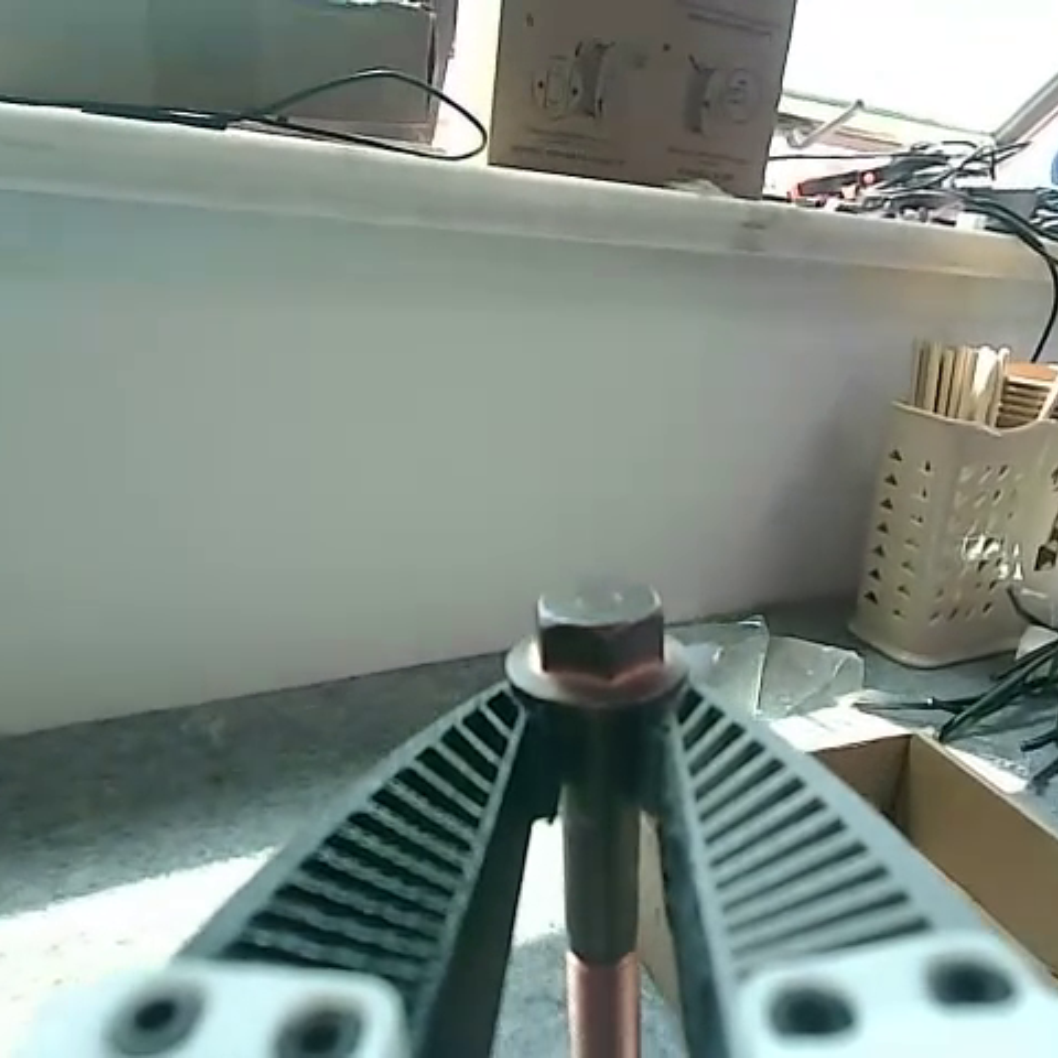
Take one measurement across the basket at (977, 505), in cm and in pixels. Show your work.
Real size: about 15.1 cm
Edges: (952, 662), (998, 431)
Size in the image = sqrt((998 - 952)^2 + (662 - 431)^2) = 236 px
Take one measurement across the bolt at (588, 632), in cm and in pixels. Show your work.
Real size: about 1.6 cm
Edges: (538, 632), (664, 632)
Size in the image = 664 - 538 = 126 px
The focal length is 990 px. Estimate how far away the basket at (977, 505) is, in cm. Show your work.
Depth = focal length * real size / size in the image = 990 * 15.1 / 236 = 63.3 cm
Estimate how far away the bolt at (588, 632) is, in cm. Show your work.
Depth = focal length * real size / size in the image = 990 * 1.6 / 126 = 12.6 cm
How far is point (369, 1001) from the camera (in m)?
0.071
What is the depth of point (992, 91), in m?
1.288
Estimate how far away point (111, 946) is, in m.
0.342
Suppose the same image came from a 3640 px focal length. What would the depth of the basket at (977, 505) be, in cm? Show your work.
Depth = focal length * real size / size in the image = 3640 * 15.1 / 236 = 232.9 cm
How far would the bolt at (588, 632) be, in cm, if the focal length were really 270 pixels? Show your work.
Depth = focal length * real size / size in the image = 270 * 1.6 / 126 = 3.4 cm
